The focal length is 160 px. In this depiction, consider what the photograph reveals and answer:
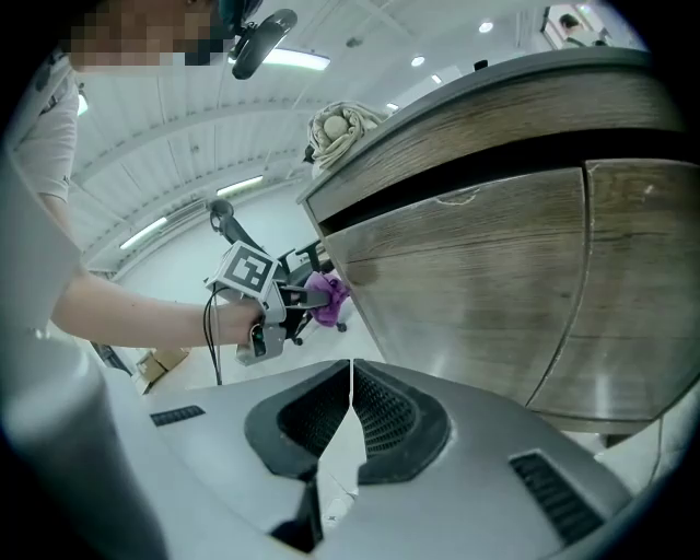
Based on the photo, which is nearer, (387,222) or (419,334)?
(387,222)

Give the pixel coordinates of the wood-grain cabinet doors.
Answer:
(513,288)

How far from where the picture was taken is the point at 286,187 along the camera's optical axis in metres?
4.68

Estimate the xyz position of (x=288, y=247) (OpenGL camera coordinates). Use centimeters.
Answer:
(-200.0, 102.0, -504.7)

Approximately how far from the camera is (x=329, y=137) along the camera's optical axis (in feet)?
0.55

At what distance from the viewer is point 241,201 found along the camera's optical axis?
3.93m

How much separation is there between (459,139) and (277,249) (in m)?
5.38

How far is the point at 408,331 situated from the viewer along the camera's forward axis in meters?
0.32

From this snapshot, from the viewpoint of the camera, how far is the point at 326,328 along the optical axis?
1.26 m

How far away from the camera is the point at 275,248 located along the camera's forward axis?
4808 mm

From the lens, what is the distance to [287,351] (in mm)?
1218

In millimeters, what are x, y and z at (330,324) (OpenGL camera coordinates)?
(-40, -88, -319)

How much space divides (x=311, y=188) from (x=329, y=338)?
1.05m

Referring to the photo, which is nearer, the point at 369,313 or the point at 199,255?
the point at 369,313

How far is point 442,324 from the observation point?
24.8cm

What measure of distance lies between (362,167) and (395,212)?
7.2 centimetres

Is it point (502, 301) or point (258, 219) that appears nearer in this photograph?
point (502, 301)

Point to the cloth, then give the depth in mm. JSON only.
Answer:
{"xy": [330, 314], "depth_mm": 313}

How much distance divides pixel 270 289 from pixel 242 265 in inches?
1.93
